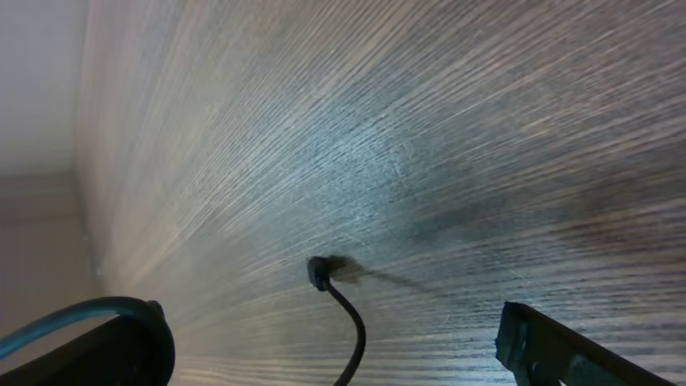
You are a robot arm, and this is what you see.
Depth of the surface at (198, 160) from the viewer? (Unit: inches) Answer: 12 in
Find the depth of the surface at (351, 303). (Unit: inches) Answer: 7 in
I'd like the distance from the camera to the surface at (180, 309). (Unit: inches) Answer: 16 in
